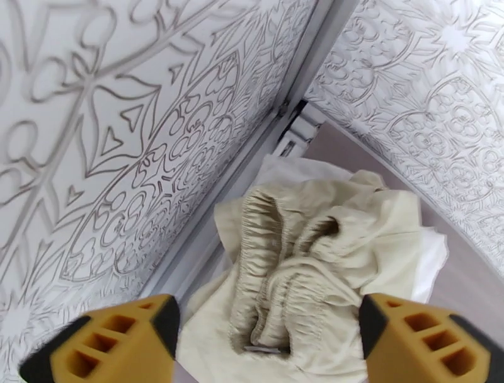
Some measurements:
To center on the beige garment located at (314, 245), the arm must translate right.
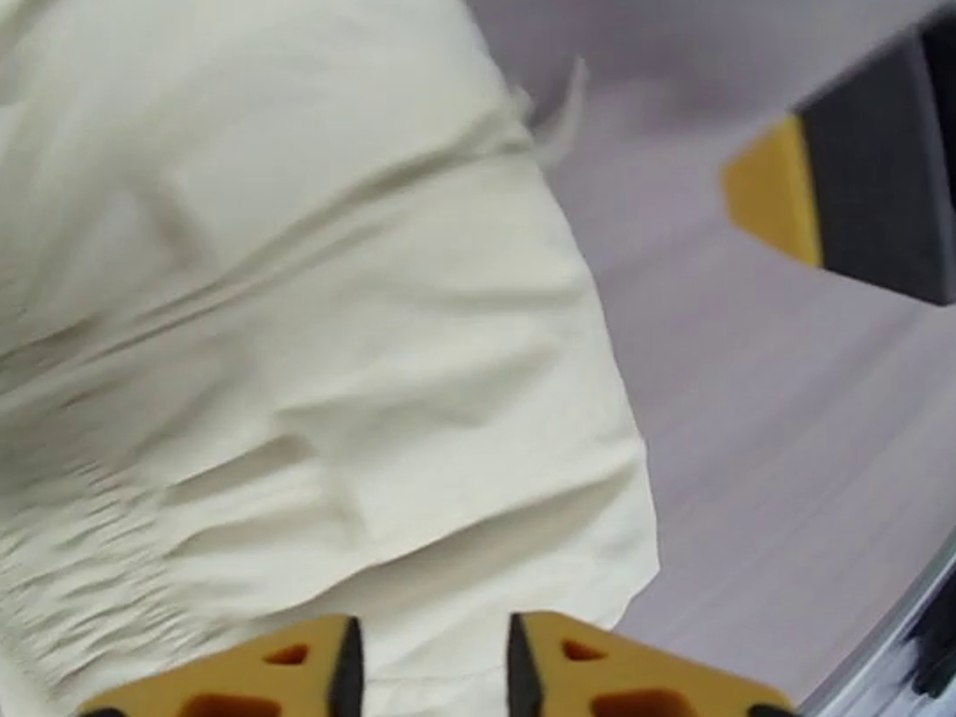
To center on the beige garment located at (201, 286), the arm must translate left.
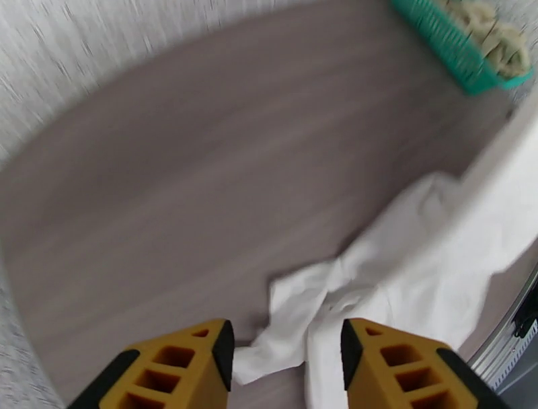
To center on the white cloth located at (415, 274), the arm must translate right.
